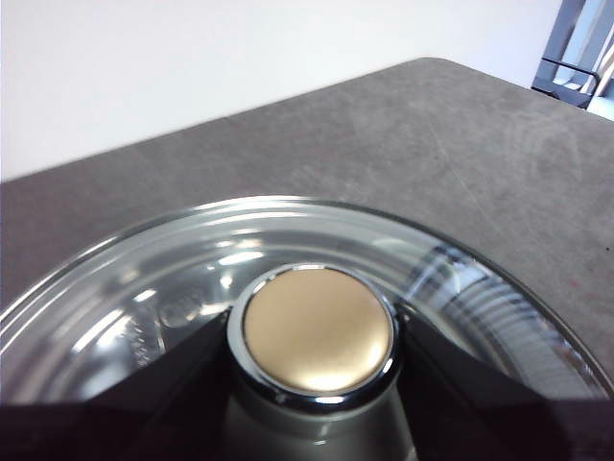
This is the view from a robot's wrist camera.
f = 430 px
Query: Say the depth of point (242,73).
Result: 26.8in
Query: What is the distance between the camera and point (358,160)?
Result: 24.1in
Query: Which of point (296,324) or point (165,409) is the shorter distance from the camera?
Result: point (165,409)
